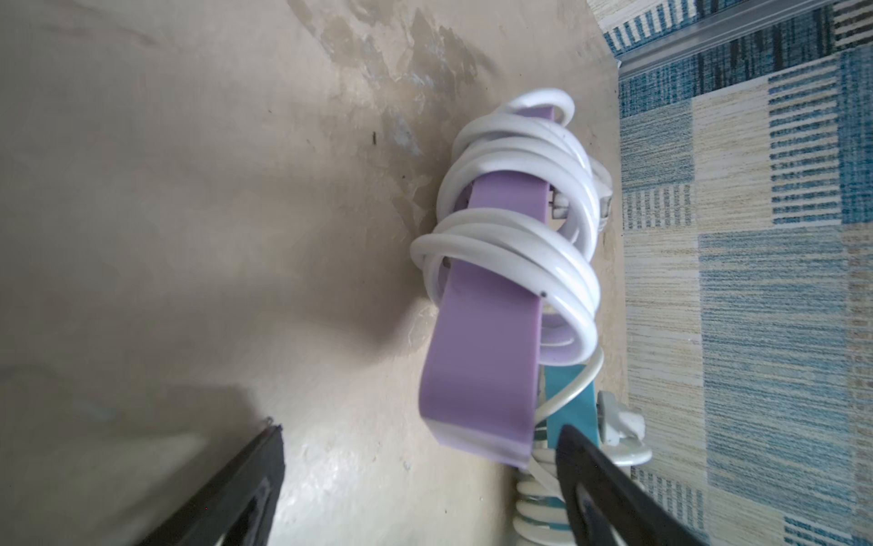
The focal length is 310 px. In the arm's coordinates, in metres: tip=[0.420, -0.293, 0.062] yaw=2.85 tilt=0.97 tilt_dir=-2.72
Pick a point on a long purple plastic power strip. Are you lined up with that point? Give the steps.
Long purple plastic power strip: pixel (501, 313)
Where the gripper would land if it went straight down: (350, 409)
Error right in the image ≈ 0.015 m
Error up in the image ≈ 0.036 m
Image right, in the arm's axes = (cos(yaw), sin(yaw)) = (cos(2.85), sin(2.85)) = (-0.958, 0.287)
Image up, in the arm's axes = (-sin(yaw), cos(yaw)) = (-0.287, -0.958)
Move = error right × image right + error up × image up = 0.015 × (-0.958, 0.287) + 0.036 × (-0.287, -0.958) = (-0.025, -0.030) m
Goal = tip + move = (0.420, -0.293) + (-0.025, -0.030) = (0.395, -0.323) m
Distance to move = √((-0.025)² + (-0.030)²) = 0.039 m
Lined up (within 0.02 m)? 0.039 ≥ 0.02, so no
